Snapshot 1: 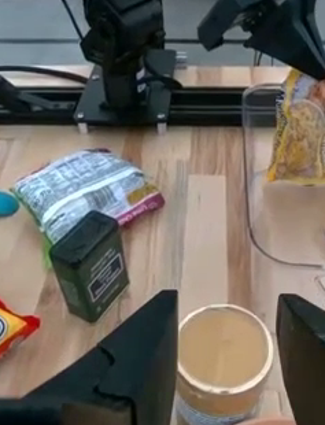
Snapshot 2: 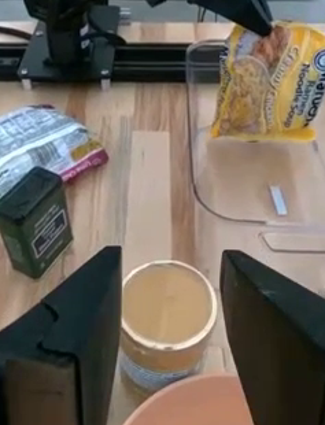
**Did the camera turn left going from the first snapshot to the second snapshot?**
no

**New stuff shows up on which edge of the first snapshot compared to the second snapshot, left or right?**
left

